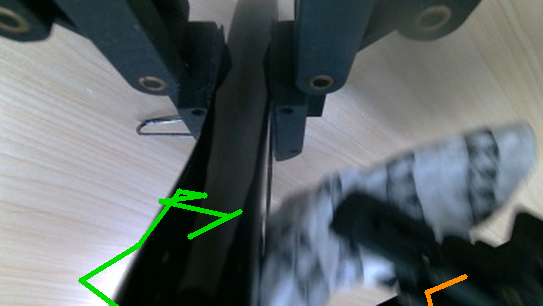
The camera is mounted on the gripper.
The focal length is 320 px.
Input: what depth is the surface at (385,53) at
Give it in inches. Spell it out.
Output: Eight inches.
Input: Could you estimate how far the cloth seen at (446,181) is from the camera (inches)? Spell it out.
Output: Six inches.
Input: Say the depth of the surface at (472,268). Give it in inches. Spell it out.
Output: Four inches.
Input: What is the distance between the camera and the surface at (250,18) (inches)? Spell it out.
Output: Four inches.
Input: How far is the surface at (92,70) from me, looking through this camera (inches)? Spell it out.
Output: Seven inches.
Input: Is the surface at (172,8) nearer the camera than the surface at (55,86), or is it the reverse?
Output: The surface at (172,8).
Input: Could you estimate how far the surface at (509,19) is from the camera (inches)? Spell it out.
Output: Eight inches.
